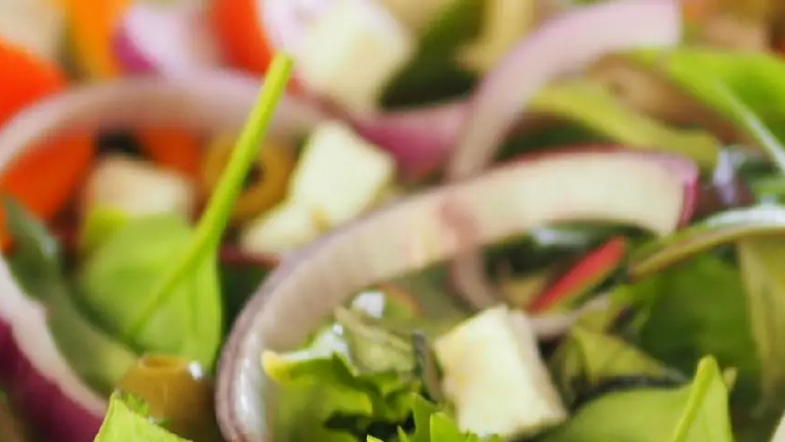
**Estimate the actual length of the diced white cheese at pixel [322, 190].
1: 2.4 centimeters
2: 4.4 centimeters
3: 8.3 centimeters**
1

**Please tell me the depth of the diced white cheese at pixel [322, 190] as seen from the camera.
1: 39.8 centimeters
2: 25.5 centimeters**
2

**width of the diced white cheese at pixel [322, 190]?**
1.2 centimeters

